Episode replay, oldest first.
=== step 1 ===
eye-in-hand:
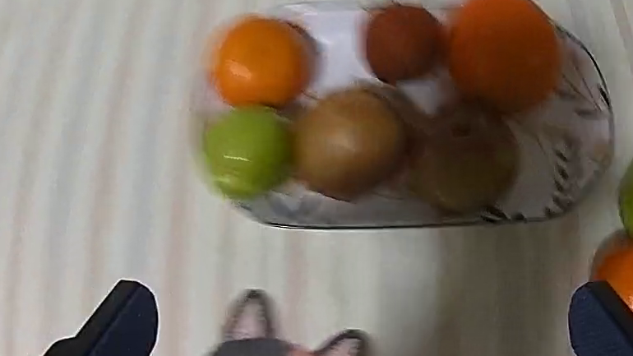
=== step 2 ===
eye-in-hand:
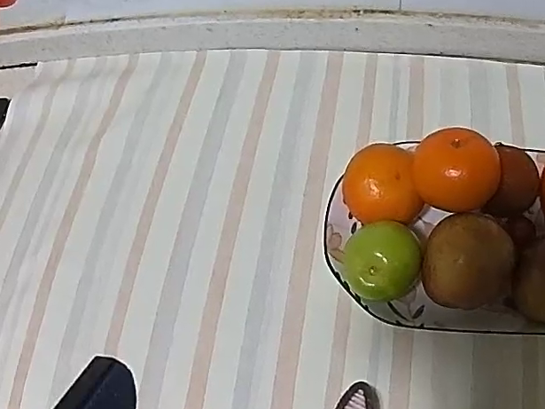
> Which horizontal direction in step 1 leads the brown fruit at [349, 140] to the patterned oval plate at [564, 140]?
right
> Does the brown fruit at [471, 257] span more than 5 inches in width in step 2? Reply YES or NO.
NO.
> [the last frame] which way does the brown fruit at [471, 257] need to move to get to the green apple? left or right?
left
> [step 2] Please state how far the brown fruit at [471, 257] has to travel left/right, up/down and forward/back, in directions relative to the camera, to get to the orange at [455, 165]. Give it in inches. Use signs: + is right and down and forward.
-0.3, -2.3, 0.5
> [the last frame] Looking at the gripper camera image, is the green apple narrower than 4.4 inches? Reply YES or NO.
YES.
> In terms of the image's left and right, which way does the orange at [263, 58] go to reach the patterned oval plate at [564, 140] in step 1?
right
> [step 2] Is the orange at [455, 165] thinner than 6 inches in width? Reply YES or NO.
YES.
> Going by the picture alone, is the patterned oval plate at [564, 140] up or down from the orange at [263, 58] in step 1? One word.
down
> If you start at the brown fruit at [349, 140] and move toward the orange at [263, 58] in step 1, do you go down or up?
up
